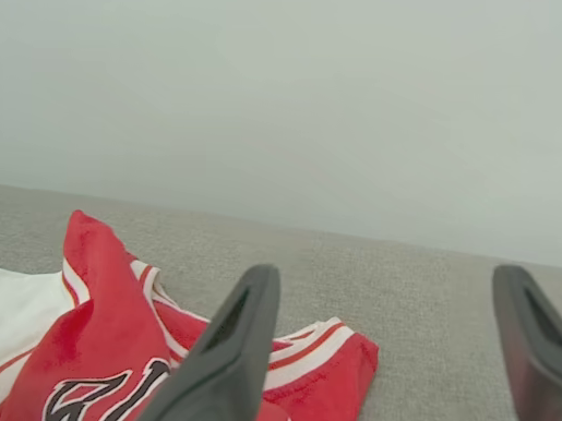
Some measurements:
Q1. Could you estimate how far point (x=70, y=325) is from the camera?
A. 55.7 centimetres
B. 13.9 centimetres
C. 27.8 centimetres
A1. C. 27.8 centimetres

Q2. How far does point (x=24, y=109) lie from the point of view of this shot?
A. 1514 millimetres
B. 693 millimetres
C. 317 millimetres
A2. B. 693 millimetres

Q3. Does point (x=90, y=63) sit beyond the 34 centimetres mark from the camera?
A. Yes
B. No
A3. A. Yes

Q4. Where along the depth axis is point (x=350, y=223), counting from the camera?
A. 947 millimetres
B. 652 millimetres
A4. B. 652 millimetres

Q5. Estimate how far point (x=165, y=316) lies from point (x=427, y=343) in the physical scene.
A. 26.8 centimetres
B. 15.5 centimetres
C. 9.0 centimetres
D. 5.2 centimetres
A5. B. 15.5 centimetres

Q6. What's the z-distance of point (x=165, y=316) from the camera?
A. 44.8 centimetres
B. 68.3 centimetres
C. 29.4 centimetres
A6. C. 29.4 centimetres

